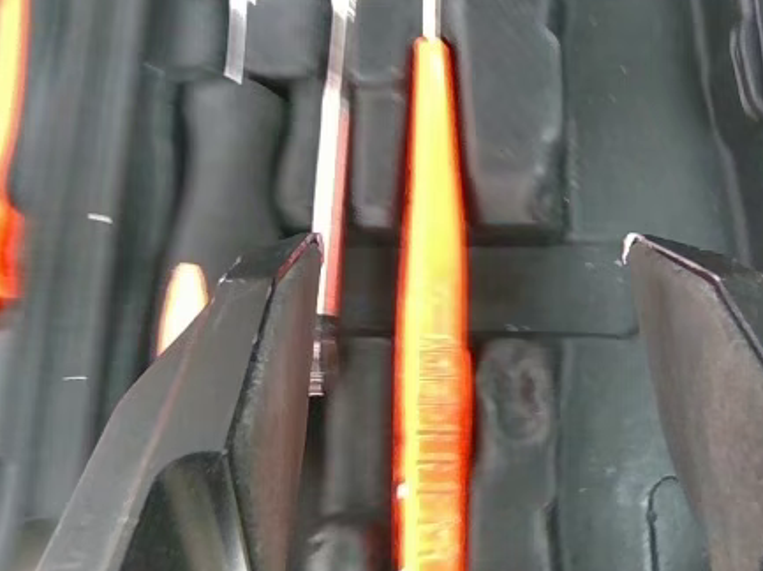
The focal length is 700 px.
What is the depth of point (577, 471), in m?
0.122
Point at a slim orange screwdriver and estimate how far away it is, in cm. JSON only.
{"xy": [436, 381], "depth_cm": 11.4}
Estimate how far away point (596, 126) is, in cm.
13.8
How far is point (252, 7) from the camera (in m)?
0.145
